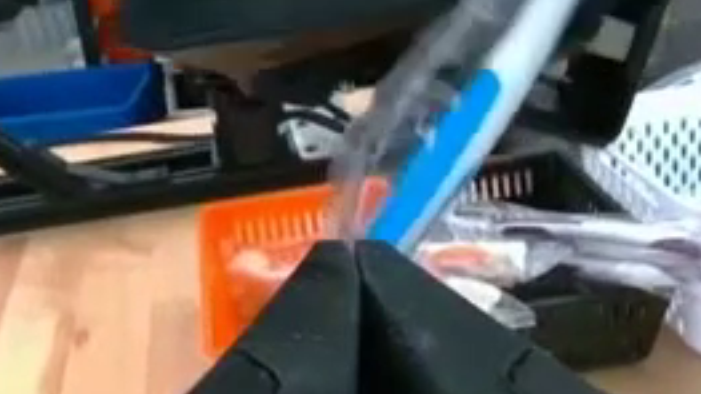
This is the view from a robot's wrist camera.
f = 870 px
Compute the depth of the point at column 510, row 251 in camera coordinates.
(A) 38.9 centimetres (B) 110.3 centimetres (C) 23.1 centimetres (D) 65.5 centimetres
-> A
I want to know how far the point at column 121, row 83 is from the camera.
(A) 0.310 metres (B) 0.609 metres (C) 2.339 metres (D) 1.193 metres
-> C
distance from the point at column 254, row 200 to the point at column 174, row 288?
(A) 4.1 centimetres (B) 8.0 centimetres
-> B
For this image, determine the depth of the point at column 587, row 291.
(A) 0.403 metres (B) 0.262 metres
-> A
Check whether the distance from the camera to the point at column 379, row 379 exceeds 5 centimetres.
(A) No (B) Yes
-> B
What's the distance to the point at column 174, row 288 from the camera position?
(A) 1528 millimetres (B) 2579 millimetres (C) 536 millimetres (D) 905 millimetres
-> C
